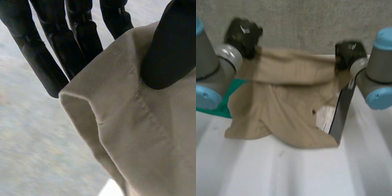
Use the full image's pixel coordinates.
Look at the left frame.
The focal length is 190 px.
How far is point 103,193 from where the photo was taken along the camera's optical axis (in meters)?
0.575

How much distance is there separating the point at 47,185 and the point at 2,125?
21.1 cm

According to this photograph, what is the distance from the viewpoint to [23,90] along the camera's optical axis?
535mm

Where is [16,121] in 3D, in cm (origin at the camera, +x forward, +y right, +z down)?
(53.1, -22.4, 6.4)

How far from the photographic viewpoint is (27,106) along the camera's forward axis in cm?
53.8

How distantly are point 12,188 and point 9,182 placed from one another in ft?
0.062

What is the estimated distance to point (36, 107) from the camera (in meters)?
0.542

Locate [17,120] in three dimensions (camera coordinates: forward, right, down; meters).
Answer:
(0.532, -0.220, 0.061)

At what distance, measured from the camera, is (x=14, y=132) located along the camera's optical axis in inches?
20.86

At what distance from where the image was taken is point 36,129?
542 millimetres

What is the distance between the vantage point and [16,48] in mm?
531

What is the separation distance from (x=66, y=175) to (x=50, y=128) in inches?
5.86

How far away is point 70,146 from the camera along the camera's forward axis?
22.20 inches

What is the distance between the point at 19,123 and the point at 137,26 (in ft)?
1.559
